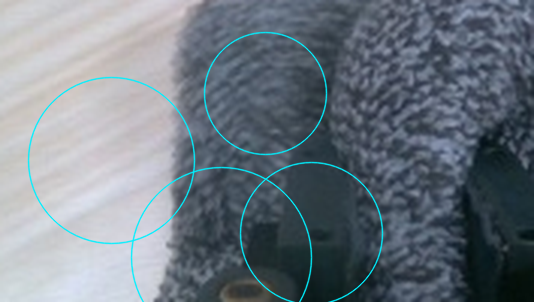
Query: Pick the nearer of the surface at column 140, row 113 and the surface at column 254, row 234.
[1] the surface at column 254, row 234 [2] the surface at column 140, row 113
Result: [1] the surface at column 254, row 234
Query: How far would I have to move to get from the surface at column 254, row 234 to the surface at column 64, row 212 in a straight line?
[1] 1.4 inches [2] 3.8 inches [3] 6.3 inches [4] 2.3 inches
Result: [4] 2.3 inches
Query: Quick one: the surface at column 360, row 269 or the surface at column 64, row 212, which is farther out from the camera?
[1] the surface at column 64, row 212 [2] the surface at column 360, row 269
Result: [1] the surface at column 64, row 212
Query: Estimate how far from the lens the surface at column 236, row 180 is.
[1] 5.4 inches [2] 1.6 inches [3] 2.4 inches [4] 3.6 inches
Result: [4] 3.6 inches
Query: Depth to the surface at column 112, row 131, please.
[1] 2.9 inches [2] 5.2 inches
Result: [2] 5.2 inches
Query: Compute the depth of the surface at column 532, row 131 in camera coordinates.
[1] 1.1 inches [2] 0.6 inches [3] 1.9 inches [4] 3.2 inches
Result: [4] 3.2 inches
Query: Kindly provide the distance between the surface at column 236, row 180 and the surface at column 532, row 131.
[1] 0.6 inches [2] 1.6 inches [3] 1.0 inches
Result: [2] 1.6 inches
